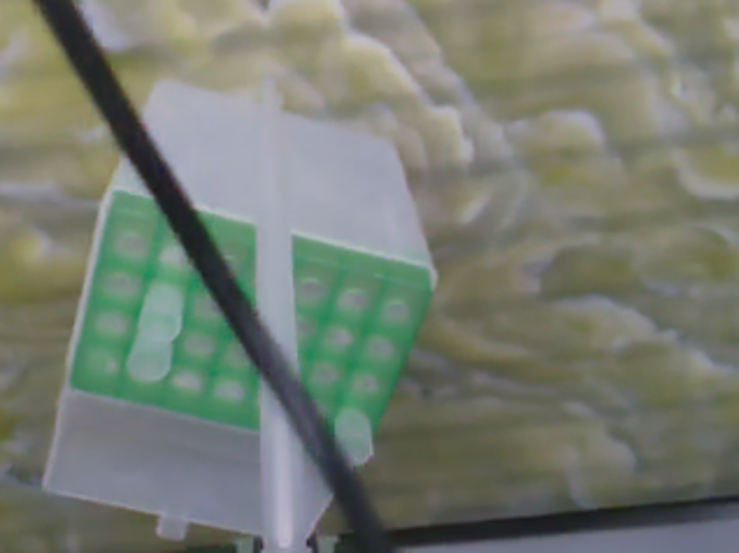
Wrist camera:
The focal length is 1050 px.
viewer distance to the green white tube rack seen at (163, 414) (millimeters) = 406
